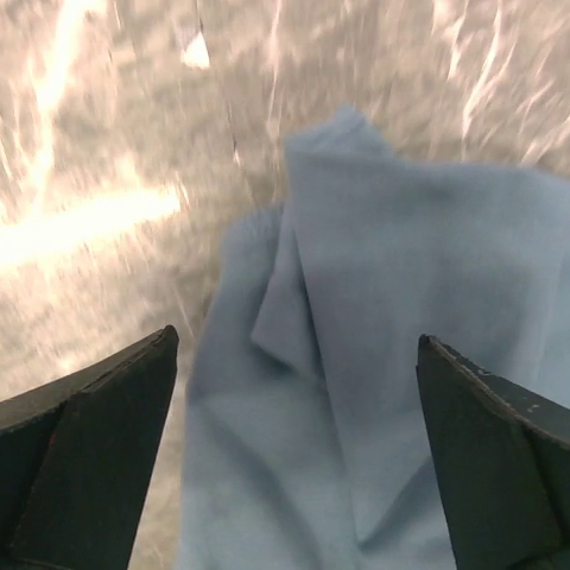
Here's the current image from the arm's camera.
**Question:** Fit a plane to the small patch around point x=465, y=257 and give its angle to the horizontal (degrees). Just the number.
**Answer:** 17

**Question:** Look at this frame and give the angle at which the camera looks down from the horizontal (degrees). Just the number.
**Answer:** 80

